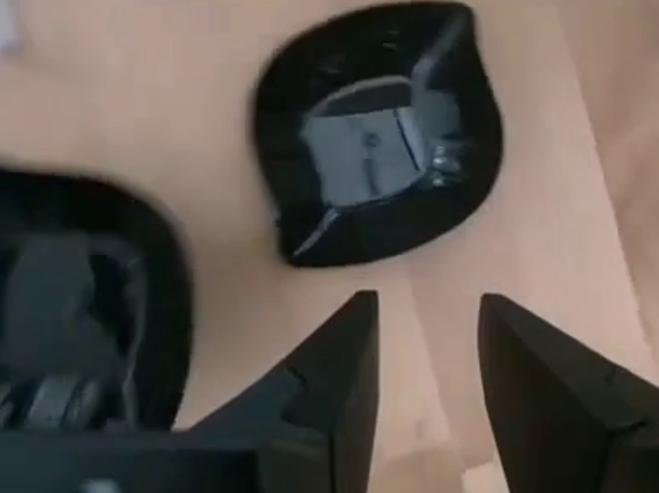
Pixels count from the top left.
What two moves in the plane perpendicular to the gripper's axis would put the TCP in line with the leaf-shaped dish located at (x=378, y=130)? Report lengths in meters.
left 0.012 m, up 0.021 m
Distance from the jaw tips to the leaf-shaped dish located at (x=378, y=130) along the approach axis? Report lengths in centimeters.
around 10.0 cm
